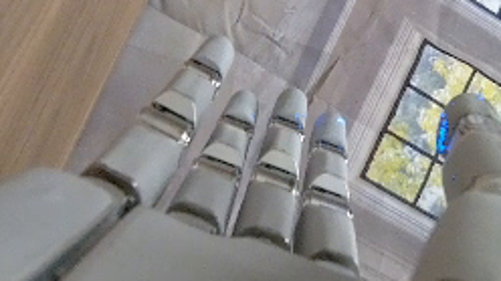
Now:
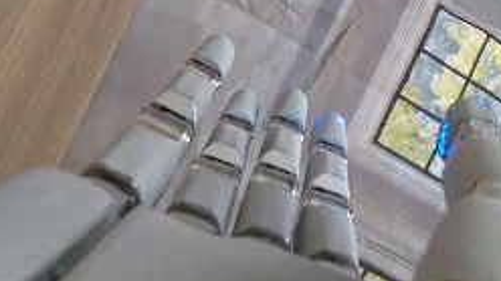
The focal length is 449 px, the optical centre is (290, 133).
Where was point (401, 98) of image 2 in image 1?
[388, 132]
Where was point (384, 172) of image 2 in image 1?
[372, 207]
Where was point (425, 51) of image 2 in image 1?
[411, 86]
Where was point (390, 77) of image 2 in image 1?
[377, 113]
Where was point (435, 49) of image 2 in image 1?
[421, 84]
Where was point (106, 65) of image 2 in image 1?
[93, 105]
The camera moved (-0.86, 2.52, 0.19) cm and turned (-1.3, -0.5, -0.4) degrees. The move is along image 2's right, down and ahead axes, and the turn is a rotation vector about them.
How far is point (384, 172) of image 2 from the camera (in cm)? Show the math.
Same point in image 1: (372, 207)
Lens distortion: small, but non-square pixels can throw off triangulation
Estimated depth ≈ 50.2 cm
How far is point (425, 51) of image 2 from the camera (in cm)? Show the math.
Same point in image 1: (411, 86)
Lens distortion: small, but non-square pixels can throw off triangulation
Estimated depth ≈ 50.6 cm
